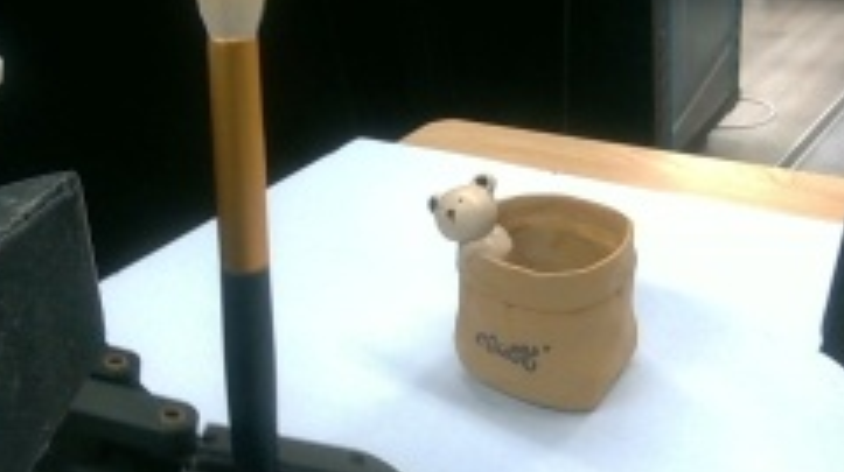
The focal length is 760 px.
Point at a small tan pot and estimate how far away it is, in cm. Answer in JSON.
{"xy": [548, 319], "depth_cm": 31.8}
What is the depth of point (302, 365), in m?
0.408
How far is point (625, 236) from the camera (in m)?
0.335
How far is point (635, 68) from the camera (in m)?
1.560
